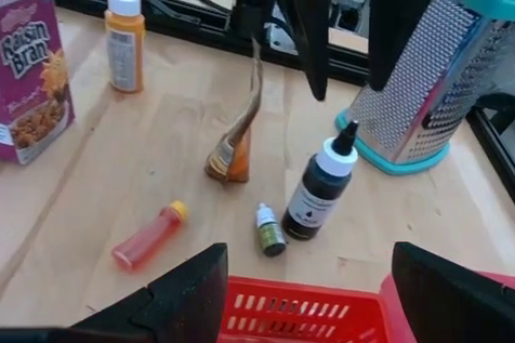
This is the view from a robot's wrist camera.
Question: In image terms, which way, right or left, should the gripper shift to go from the grater over to the dark dropper bottle seen at 325,180?
A: right
B: left
Answer: B: left

Question: Discarding the one that sits lower in the picture, which of the grater or the dark dropper bottle seen at 325,180 is kept?
A: the grater
B: the dark dropper bottle
Answer: A: the grater

Question: Suppose two grippers wait at opposite side edges of the image. Which one, right or left, has the shorter reach to the grater?
A: left
B: right
Answer: B: right

